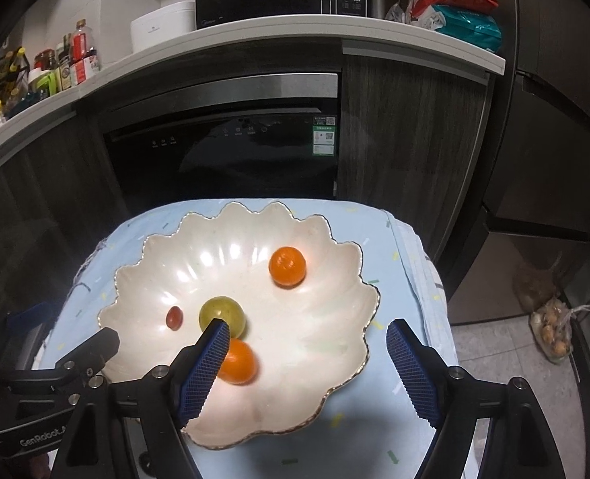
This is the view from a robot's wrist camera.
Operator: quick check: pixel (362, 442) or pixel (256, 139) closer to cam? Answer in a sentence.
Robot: Pixel (362, 442) sits closer.
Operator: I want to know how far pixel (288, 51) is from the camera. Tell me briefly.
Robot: Looks like 35.1 centimetres.
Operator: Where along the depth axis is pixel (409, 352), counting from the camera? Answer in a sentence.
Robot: Its depth is about 8.1 centimetres.
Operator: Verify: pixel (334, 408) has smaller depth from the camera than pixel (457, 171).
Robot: Yes
